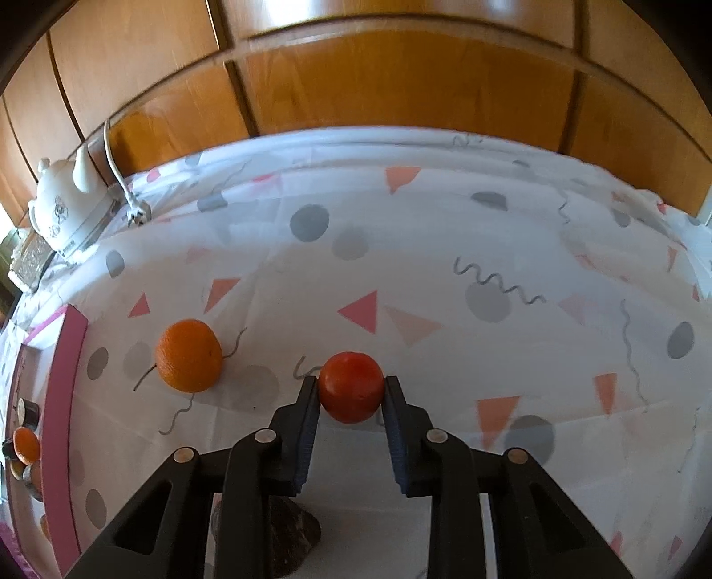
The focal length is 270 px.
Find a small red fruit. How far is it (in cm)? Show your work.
Position in the image: (352, 386)
Opposite edges: (318, 387), (384, 387)
Size in the image = 384 - 318 = 66 px
Physical size ~ 2.7 cm
Distance = focal length * physical size / size in the image = 270 * 2.7 / 66 = 11.0 cm
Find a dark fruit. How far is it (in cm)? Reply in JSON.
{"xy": [289, 535], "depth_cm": 8.0}
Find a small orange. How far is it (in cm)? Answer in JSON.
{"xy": [188, 354], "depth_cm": 11.9}
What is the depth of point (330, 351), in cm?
14.7
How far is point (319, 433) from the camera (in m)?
0.122
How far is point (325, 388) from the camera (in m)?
0.108
